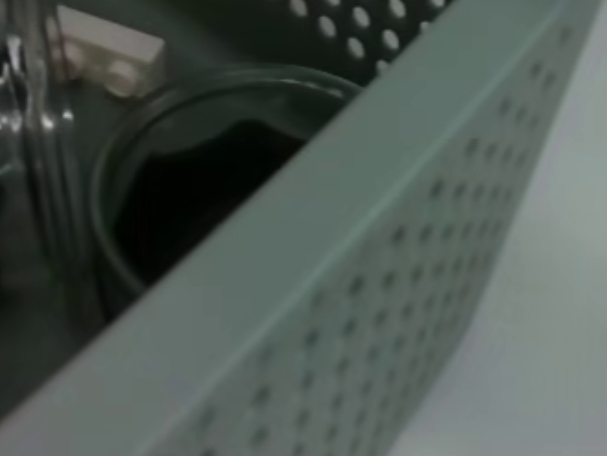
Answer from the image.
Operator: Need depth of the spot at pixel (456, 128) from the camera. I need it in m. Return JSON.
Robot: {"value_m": 0.111}
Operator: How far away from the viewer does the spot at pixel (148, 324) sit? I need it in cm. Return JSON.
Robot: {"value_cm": 9.5}
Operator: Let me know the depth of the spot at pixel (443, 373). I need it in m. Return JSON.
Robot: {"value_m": 0.271}
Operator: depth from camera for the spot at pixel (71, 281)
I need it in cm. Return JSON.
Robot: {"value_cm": 25.1}
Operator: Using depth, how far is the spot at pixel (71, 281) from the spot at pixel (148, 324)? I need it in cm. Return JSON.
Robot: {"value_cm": 16.1}
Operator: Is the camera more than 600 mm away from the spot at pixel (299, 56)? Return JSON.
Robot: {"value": false}
